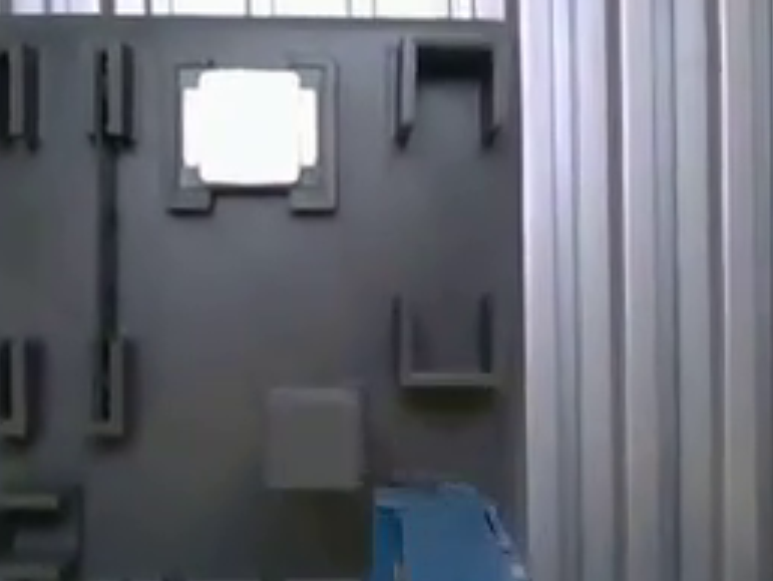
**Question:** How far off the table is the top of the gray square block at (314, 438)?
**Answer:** Its top is 13.9 centimetres up.

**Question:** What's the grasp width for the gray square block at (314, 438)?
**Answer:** Looks like 2.6 centimetres.

